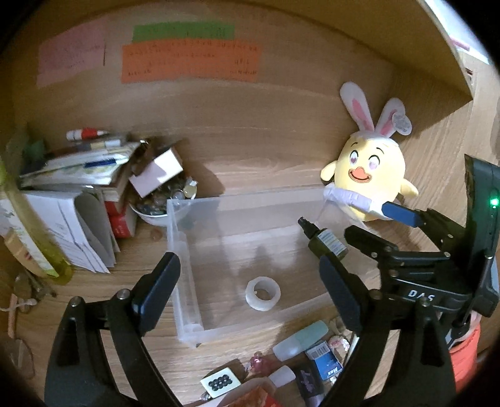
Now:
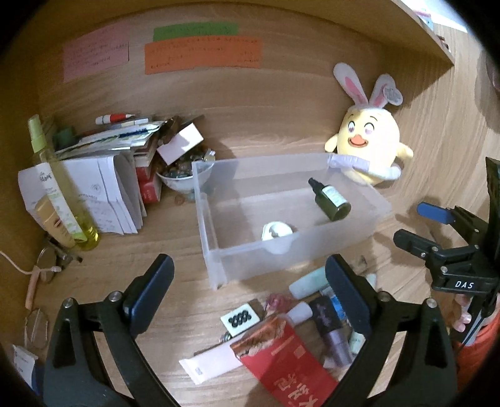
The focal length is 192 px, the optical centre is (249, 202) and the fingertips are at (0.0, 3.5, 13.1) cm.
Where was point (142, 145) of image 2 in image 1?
[106, 182]
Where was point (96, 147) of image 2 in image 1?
[59, 179]
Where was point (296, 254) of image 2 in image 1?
[282, 311]
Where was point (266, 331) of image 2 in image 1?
[247, 399]
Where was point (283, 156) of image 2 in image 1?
[273, 193]
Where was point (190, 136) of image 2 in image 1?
[167, 166]
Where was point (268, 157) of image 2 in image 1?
[257, 194]
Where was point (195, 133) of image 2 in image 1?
[173, 162]
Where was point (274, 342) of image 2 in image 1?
out of view
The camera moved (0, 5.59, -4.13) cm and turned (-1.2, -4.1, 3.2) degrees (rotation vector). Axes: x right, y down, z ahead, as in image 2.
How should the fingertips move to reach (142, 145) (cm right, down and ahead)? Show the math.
Same point in image 1: (106, 182)
Lens distortion: too large to triangulate
Depth ≈ 20.4 cm
Right of the camera ≈ -13.3 cm
Down from the camera ≈ -7.1 cm
From the fingertips = (right, down, depth) - fingertips = (-13.3, -7.1, 20.4) - (0.0, 3.5, 13.1) = (-13.3, -10.6, 7.3) cm
Between the fingers? no
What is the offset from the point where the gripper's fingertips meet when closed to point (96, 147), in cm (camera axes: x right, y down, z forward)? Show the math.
Same point in image 1: (59, 179)
Lens distortion: too large to triangulate
Depth ≈ 18.8 cm
Right of the camera ≈ -20.6 cm
Down from the camera ≈ -7.3 cm
From the fingertips = (right, down, depth) - fingertips = (-20.6, -7.3, 18.8) - (0.0, 3.5, 13.1) = (-20.6, -10.8, 5.7) cm
Between the fingers? no
